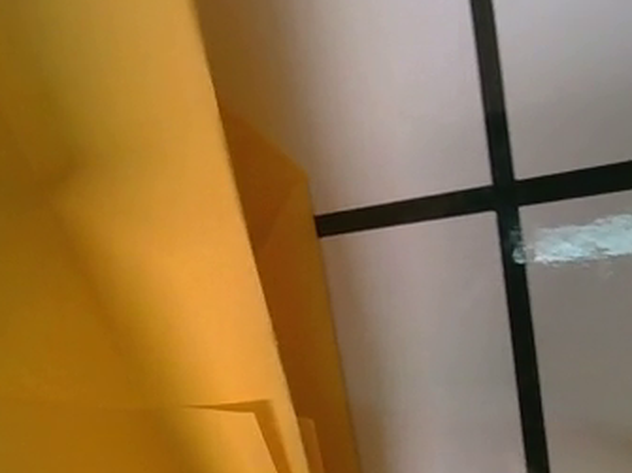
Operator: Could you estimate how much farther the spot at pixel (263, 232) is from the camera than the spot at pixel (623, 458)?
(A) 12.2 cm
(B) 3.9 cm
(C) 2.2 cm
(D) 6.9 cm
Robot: B
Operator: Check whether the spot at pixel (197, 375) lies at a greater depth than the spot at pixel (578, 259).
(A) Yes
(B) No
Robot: A
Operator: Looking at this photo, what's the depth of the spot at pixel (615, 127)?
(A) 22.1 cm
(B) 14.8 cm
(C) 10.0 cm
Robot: C
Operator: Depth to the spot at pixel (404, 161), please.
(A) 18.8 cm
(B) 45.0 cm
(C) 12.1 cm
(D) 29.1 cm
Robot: C
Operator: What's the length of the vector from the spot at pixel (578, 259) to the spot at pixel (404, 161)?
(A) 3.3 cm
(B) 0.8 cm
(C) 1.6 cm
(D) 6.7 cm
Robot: A
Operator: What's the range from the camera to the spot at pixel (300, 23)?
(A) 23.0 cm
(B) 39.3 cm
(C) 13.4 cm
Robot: C
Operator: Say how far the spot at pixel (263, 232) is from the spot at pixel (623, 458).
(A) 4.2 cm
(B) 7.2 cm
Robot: B
